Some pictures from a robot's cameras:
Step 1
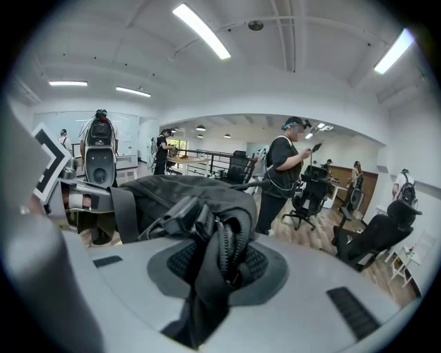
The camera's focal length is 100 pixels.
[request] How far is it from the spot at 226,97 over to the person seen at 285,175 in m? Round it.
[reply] 3.0 metres
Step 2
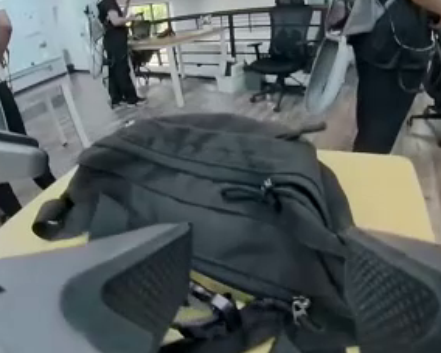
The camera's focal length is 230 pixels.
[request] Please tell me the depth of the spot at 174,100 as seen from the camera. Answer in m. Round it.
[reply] 2.9 metres
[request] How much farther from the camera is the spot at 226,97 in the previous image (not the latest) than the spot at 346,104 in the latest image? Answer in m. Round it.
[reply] 0.5 metres
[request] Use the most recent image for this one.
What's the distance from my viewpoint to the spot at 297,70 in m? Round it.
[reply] 2.0 metres
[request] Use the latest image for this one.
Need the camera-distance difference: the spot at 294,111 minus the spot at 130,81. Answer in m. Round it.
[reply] -0.6 metres
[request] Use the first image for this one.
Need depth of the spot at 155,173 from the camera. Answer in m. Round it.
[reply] 2.7 metres
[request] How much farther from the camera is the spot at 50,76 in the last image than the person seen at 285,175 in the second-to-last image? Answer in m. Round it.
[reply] 0.5 metres
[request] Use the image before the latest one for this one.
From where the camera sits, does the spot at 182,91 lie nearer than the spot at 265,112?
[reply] no
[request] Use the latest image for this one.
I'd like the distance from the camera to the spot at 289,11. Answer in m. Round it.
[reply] 1.9 metres
